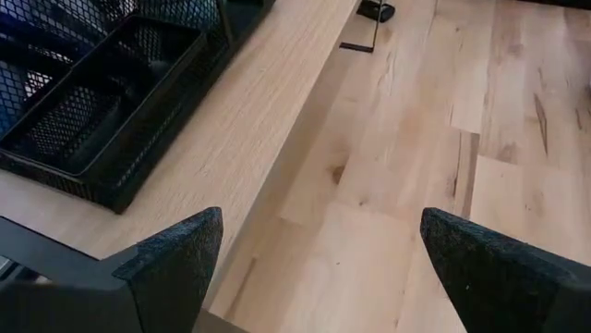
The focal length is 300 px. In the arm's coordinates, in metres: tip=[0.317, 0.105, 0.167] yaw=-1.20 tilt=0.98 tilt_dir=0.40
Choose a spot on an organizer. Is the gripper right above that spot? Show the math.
Organizer: at (105, 86)
Going straight down, the gripper lands at: (318, 313)
Offset right in the image ≈ -0.123 m
Offset up in the image ≈ 0.092 m
Image right, in the arm's axes = (cos(yaw), sin(yaw)) = (cos(-1.20), sin(-1.20)) = (0.362, -0.932)
Image up, in the arm's axes = (-sin(yaw), cos(yaw)) = (0.932, 0.362)
Move = offset right × image right + offset up × image up = -0.123 × (0.362, -0.932) + 0.092 × (0.932, 0.362) = (0.041, 0.148) m
Goal = tip + move = (0.317, 0.105) + (0.041, 0.148) = (0.358, 0.253) m
Length of the move = √(0.041² + 0.148²) = 0.154 m
Lined up (within 0.02 m)? 0.154 ≥ 0.02, so no
